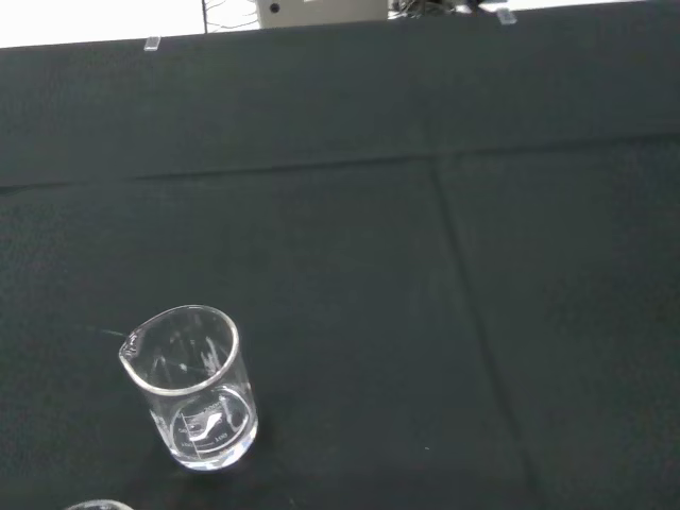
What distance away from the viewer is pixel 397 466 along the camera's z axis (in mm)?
439

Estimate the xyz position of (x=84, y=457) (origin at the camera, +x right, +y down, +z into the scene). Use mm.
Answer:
(-180, 141, 458)

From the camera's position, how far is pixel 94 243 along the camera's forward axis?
0.623m

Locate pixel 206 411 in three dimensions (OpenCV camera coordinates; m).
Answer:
(-0.085, 0.097, 0.406)

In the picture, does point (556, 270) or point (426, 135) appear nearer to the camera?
point (556, 270)

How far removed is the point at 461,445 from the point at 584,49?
0.605 meters

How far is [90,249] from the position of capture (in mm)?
617

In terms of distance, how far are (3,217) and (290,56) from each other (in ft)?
1.363

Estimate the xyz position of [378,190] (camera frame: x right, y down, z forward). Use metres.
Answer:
(0.036, -0.067, 0.657)

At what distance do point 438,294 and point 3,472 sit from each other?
0.350m

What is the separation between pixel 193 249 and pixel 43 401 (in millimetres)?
184

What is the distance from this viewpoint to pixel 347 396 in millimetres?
481

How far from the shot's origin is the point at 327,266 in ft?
1.908

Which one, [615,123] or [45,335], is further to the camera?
[615,123]

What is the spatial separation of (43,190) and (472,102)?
0.487 meters

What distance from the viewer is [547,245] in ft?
1.919

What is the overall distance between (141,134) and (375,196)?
11.72 inches

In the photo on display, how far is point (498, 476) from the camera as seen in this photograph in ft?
1.410

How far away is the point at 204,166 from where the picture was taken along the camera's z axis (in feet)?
2.312

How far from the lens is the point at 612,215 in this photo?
2.000ft

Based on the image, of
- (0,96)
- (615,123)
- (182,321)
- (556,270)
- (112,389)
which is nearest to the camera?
(182,321)

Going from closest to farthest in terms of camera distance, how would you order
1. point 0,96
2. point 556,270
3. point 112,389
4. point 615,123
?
1. point 112,389
2. point 556,270
3. point 615,123
4. point 0,96

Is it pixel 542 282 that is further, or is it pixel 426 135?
pixel 426 135
